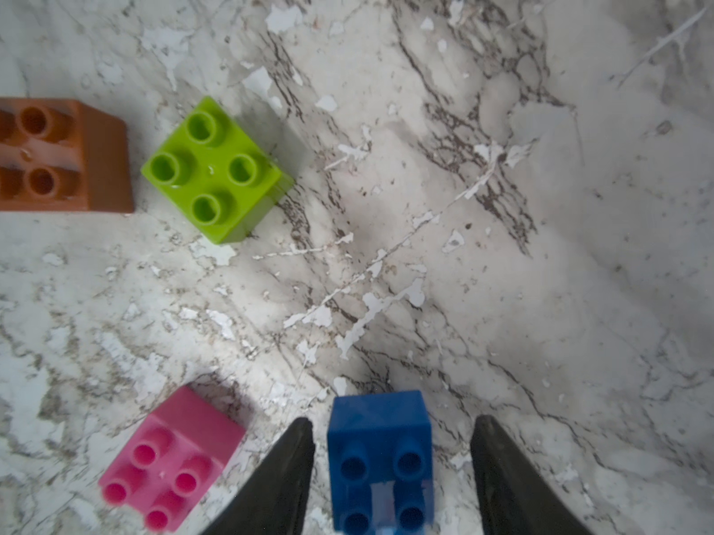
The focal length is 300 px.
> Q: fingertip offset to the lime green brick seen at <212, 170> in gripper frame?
5.7 cm left, 7.1 cm up, 3.6 cm forward
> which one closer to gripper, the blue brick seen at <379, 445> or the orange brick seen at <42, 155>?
The blue brick
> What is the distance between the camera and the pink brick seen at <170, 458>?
Approx. 10.6 cm
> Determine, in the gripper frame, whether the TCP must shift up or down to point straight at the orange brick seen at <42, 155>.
Up
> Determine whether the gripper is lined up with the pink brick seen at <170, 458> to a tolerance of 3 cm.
No
